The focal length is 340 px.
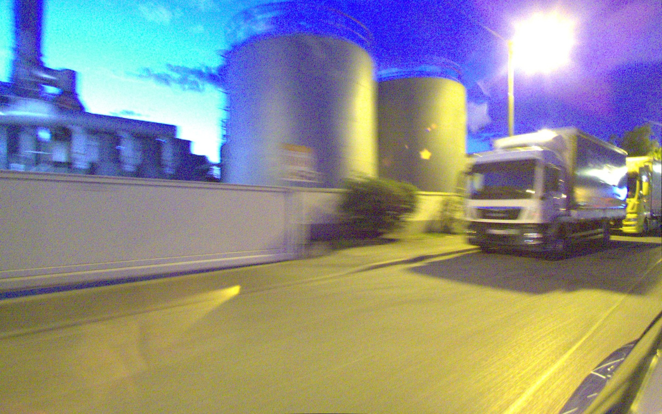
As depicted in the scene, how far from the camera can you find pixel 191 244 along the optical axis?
25.0ft

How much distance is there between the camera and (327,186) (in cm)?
1310

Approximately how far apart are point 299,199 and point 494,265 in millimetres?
5765

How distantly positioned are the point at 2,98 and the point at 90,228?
2063 cm

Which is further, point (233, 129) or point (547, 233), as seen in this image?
point (233, 129)

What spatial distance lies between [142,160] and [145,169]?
0.59 meters

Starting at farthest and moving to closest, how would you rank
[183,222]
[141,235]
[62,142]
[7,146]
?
[7,146] > [62,142] > [183,222] > [141,235]

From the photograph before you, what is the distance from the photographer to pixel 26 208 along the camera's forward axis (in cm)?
581

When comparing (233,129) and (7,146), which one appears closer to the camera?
(233,129)

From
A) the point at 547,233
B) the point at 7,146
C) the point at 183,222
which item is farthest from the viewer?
the point at 7,146

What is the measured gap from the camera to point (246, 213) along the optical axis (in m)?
8.50

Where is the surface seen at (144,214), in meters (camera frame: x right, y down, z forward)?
(-3.71, 0.22, 6.98)

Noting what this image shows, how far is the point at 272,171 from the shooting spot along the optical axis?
1301 centimetres

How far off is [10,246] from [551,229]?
12.1m

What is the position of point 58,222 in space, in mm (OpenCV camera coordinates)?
(-4784, 334, 6100)

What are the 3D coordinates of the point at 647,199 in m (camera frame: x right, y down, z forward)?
(16.34, -0.17, 17.42)

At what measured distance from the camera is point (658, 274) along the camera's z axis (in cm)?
750

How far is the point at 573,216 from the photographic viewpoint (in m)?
10.2

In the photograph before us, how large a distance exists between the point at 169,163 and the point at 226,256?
678 inches

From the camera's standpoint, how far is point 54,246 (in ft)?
19.9

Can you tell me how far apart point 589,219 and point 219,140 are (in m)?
15.7

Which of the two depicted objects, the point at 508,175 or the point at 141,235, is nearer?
the point at 141,235

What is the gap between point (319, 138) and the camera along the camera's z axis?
42.7ft
